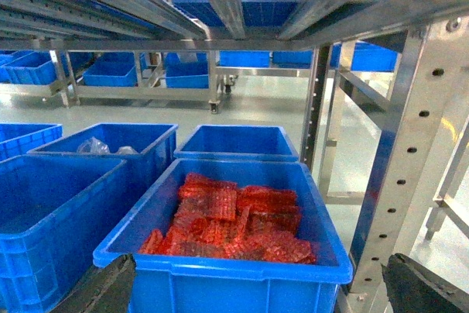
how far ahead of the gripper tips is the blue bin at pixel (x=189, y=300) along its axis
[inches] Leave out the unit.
8.9
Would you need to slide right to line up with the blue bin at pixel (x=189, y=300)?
No.
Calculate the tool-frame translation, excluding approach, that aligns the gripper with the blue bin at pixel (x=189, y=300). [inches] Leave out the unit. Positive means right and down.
(-2.8, 11.2)
